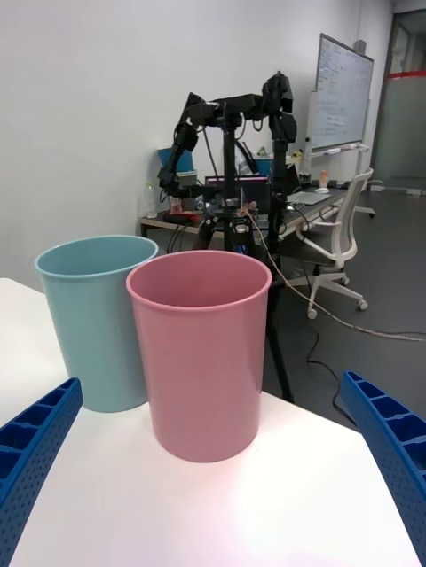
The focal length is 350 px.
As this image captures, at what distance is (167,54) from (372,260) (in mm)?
2446

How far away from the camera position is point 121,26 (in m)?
1.63

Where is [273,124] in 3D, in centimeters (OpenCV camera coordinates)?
(15.2, -38.5, 82.1)

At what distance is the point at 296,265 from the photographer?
300.4 centimetres

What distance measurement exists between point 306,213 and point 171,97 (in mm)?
1029

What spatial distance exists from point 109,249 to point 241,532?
421mm

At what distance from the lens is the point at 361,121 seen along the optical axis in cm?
414.9

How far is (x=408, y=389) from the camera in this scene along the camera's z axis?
1715mm

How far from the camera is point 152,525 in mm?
361

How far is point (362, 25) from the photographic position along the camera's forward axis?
4083mm

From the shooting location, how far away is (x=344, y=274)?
9.008 ft

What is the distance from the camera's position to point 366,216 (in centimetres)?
470.3

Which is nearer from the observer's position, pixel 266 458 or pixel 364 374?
pixel 266 458

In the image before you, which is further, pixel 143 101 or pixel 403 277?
pixel 403 277

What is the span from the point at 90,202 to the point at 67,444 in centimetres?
149.2

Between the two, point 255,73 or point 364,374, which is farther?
point 255,73

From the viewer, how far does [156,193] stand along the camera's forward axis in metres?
2.08

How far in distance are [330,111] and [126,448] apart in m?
3.61

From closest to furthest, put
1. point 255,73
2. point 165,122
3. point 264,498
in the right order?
point 264,498 < point 165,122 < point 255,73

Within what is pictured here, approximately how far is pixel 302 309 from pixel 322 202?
2.442ft

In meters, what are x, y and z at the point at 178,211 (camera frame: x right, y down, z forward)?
(-0.176, -0.430, 1.989)

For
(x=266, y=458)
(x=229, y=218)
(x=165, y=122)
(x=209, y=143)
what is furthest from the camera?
(x=209, y=143)

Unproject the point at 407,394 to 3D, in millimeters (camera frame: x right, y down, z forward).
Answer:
(968, 530, 1684)
